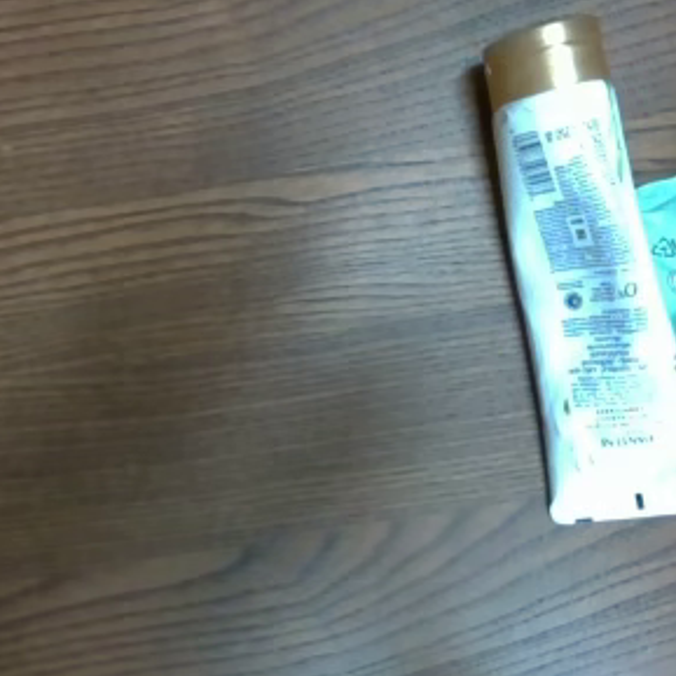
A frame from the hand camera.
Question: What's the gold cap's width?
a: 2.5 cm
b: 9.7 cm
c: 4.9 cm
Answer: a

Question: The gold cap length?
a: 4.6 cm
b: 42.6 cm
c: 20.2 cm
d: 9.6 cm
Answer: a

